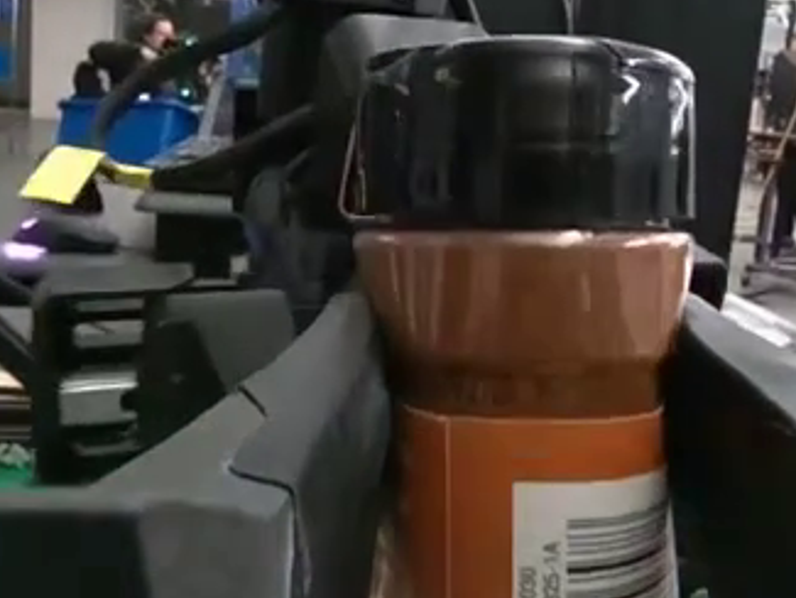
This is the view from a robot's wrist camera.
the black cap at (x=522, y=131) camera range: 9 centimetres
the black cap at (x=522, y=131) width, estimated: 2 centimetres
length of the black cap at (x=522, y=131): 4 centimetres
